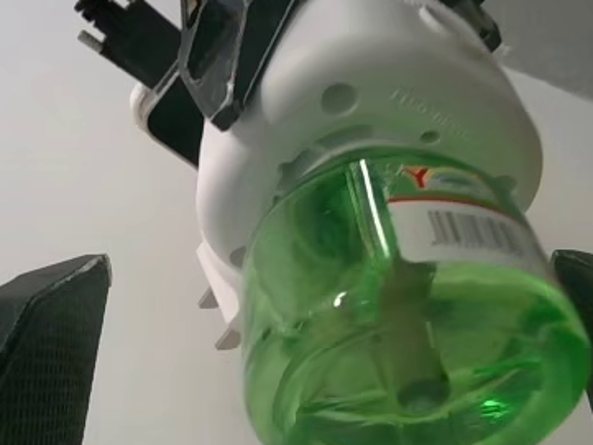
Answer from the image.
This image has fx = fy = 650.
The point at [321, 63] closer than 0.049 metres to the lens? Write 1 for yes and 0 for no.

0

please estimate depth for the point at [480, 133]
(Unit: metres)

About 0.11 metres.

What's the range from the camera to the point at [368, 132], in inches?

About 4 inches.

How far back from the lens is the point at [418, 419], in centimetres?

Roughly 10 centimetres from the viewpoint.

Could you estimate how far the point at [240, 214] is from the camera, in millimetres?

112 millimetres from the camera.

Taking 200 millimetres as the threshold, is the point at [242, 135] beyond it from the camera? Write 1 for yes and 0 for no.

0

